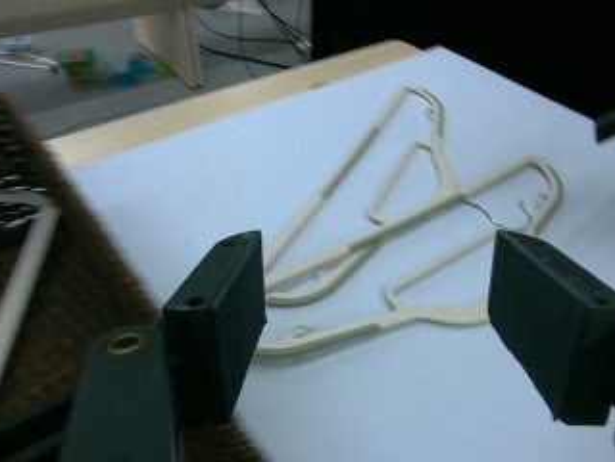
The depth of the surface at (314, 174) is 453 mm.
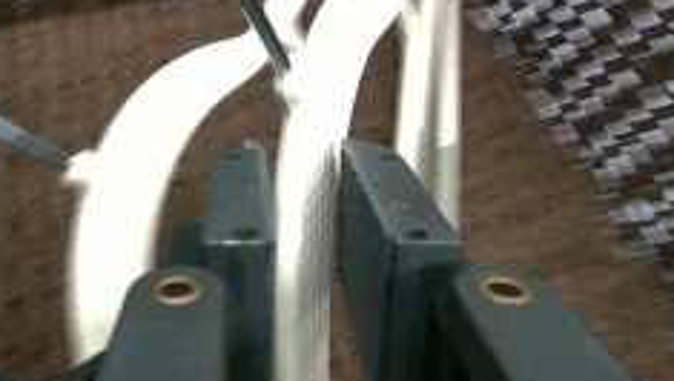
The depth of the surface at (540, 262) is 258 mm.
